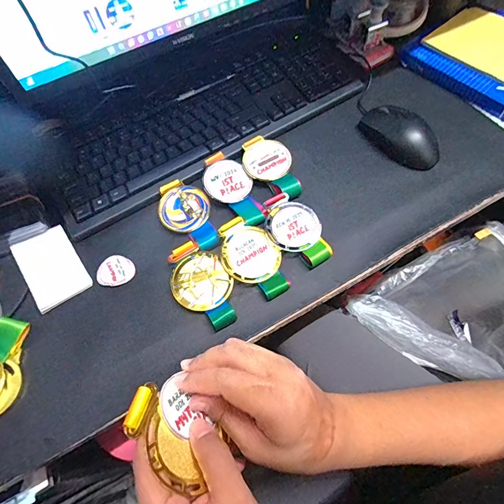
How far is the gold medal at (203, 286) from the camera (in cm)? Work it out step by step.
Endpoints: (215, 255), (215, 331)
Real span ≈ 8.3 cm
Span in pixels = 331 − 255 = 76 px
Focal length ≈ 350 px
Distance = focal length × real span / span in pixels = 350 × 8.3 / 76 = 38.2 cm
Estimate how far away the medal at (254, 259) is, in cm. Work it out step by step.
Endpoints: (224, 225), (281, 293)
Real span ≈ 10.0 cm
Span in pixels = √((281 − 224)² + (293 − 225)²) = 89 px
Distance = focal length × real span / span in pixels = 350 × 10.0 / 89 = 39.3 cm
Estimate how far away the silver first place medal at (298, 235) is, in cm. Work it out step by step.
Endpoints: (280, 203), (318, 265)
Real span ≈ 8.3 cm
Span in pixels = √((318 − 280)² + (265 − 203)²) = 73 px
Distance = focal length × real span / span in pixels = 350 × 8.3 / 73 = 39.8 cm
